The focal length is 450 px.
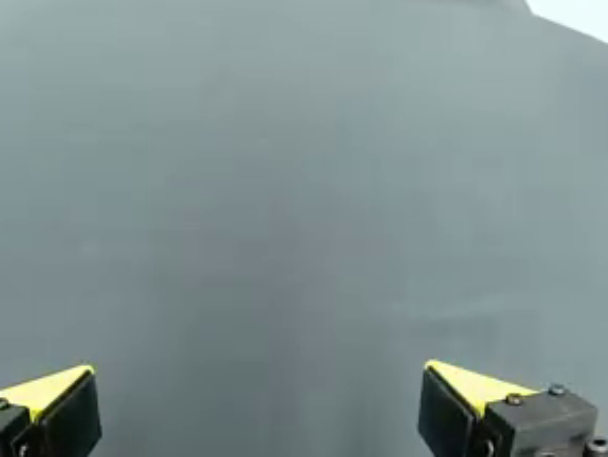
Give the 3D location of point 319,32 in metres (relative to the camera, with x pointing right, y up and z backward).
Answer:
(0.015, 0.153, -0.331)

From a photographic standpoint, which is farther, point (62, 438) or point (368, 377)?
point (368, 377)

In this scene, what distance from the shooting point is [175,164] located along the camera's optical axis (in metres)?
0.245

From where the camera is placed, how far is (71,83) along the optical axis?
0.262 metres

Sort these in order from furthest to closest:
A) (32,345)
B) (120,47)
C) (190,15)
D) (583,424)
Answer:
(190,15) > (120,47) > (32,345) > (583,424)

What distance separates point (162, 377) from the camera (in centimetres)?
18.7

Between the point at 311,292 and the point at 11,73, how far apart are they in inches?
10.15

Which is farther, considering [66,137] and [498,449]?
[66,137]

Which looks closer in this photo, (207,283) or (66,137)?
(207,283)

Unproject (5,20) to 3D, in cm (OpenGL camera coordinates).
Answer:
(-24.9, 17.6, -28.9)

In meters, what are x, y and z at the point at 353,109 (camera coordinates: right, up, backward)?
(0.034, 0.079, -0.292)

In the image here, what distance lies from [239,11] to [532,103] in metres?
0.257

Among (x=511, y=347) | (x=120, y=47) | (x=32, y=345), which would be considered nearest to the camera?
(x=32, y=345)

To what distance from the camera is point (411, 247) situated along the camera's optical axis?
245mm

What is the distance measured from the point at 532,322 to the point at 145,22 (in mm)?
340

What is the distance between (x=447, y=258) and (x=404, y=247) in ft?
0.087

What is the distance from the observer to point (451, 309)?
230 mm

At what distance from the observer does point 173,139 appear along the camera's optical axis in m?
0.253

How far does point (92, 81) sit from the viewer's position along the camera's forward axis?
0.875 ft

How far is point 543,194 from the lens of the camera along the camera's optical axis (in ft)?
0.941

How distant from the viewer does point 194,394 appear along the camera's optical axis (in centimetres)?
18.6

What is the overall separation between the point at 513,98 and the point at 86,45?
0.340 meters

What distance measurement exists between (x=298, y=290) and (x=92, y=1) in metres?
0.296
